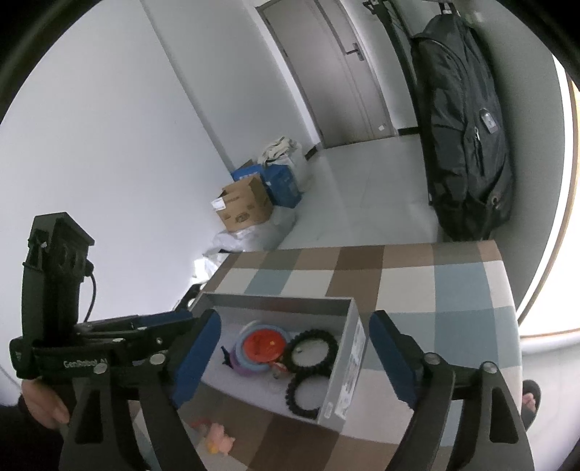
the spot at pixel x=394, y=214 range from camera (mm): 1015
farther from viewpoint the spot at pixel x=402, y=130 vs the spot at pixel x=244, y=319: spot at pixel x=402, y=130
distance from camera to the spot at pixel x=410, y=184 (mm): 1158
